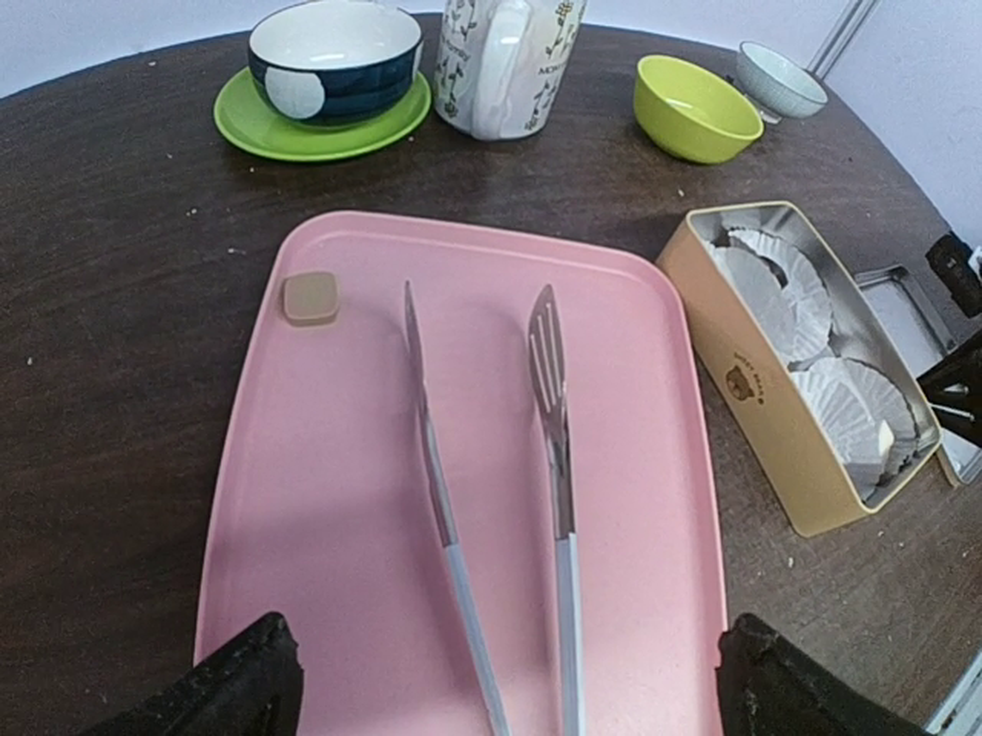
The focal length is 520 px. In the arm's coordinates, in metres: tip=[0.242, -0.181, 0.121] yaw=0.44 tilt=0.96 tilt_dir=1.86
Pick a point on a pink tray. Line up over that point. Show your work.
Pink tray: at (322, 537)
Spot straight below the gripper: (451, 650)
Error right in the image ≈ -0.055 m
Error up in the image ≈ 0.041 m
Image right, in the arm's axes = (cos(yaw), sin(yaw)) = (cos(0.44), sin(0.44)) = (0.905, 0.426)
Image up, in the arm's axes = (-sin(yaw), cos(yaw)) = (-0.426, 0.905)
Move = error right × image right + error up × image up = -0.055 × (0.905, 0.426) + 0.041 × (-0.426, 0.905) = (-0.067, 0.014) m
Goal = tip + move = (0.242, -0.181) + (-0.067, 0.014) = (0.175, -0.167) m
Distance to move = √((-0.067)² + 0.014²) = 0.068 m
Lined up before the move (within 0.02 m)? 0.068 ≥ 0.02, so no
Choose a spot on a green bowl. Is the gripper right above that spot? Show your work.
Green bowl: at (717, 114)
Spot straight below the gripper: (451, 650)
Error right in the image ≈ 0.200 m
Error up in the image ≈ 0.395 m
Image right, in the arm's axes = (cos(yaw), sin(yaw)) = (cos(0.44), sin(0.44)) = (0.905, 0.426)
Image up, in the arm's axes = (-sin(yaw), cos(yaw)) = (-0.426, 0.905)
Move = error right × image right + error up × image up = 0.200 × (0.905, 0.426) + 0.395 × (-0.426, 0.905) = (0.013, 0.443) m
Goal = tip + move = (0.242, -0.181) + (0.013, 0.443) = (0.255, 0.262) m
Distance to move = √(0.013² + 0.443²) = 0.443 m
Lined up (within 0.02 m)? 0.443 ≥ 0.02, so no
